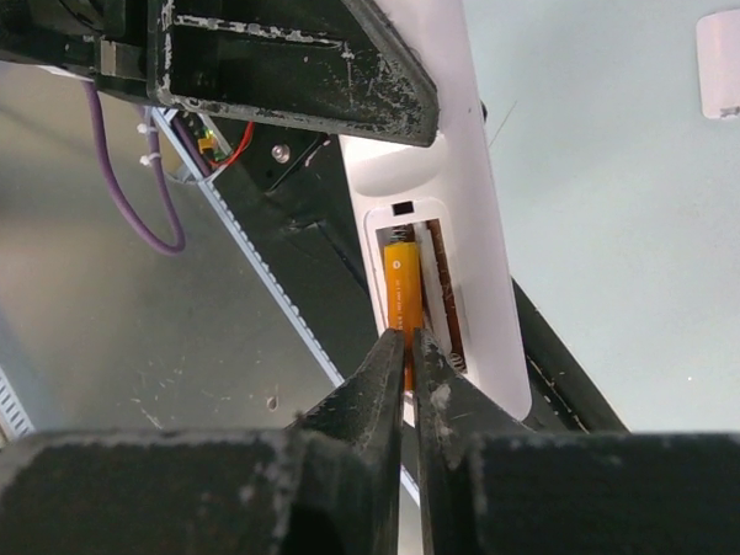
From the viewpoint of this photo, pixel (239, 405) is 17.9 inches away.
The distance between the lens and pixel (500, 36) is 13.6 inches.
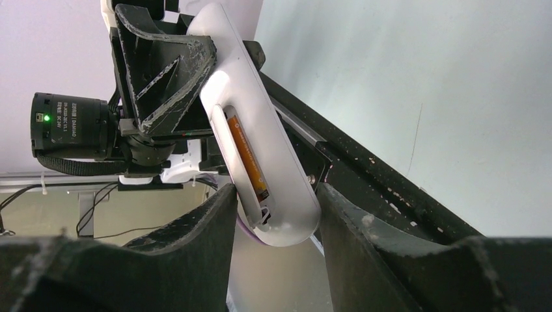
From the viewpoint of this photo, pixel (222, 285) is 4.3 inches away.
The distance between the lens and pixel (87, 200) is 25.0 inches.
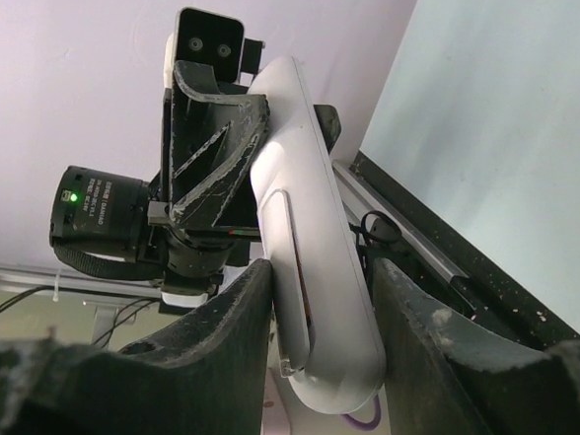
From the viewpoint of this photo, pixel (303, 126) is 6.3 inches away.
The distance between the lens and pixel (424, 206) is 18.4 inches.
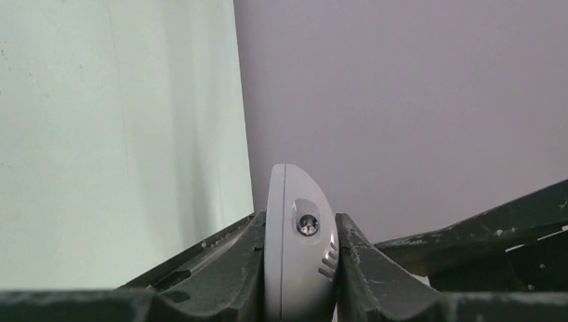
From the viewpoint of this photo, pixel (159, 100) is 18.7 inches away.
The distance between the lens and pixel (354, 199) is 32.3 inches.
